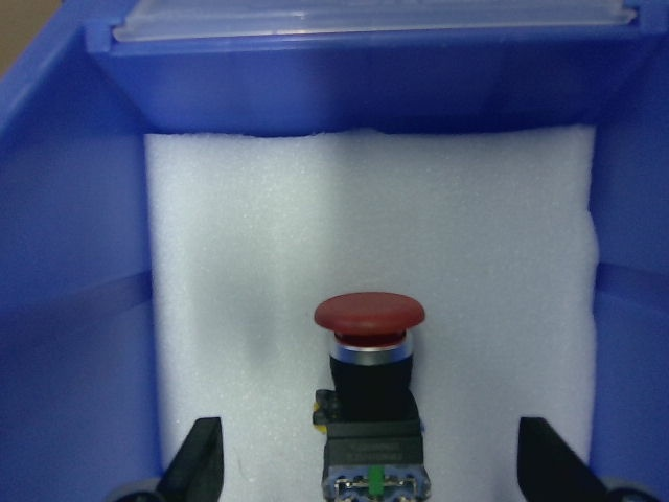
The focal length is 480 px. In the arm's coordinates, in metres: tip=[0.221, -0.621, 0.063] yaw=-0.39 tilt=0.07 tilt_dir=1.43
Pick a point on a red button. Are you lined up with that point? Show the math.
Red button: at (356, 314)
Where the gripper would land: (374, 424)
Error right in the picture ≈ -0.006 m
Error up in the picture ≈ 0.038 m
Picture right, in the arm's axes = (cos(yaw), sin(yaw)) = (cos(-0.39), sin(-0.39)) = (0.925, -0.380)
Picture up, in the arm's axes = (-sin(yaw), cos(yaw)) = (0.380, 0.925)
Move = error right × picture right + error up × picture up = -0.006 × (0.925, -0.380) + 0.038 × (0.380, 0.925) = (0.009, 0.037) m
Target = tip + move = (0.221, -0.621) + (0.009, 0.037) = (0.230, -0.584) m
Distance to move = √(0.009² + 0.037²) = 0.038 m
Lined up (within 0.02 m)? 0.038 ≥ 0.02, so no
